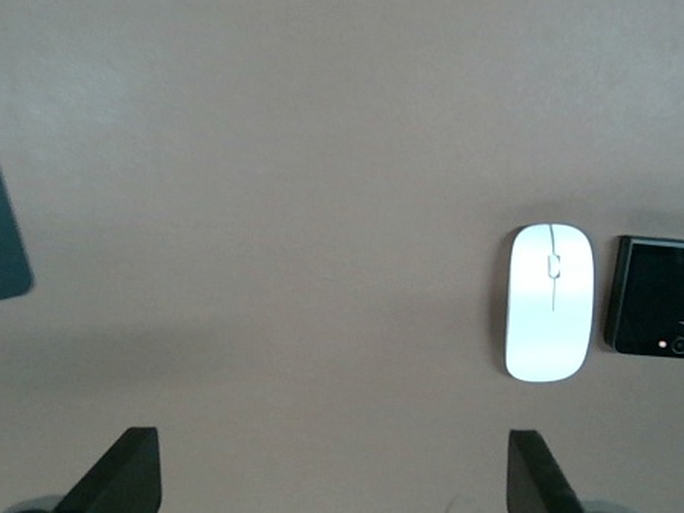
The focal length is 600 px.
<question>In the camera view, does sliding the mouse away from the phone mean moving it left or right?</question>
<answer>left</answer>
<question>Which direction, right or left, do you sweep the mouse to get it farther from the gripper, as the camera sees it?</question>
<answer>right</answer>
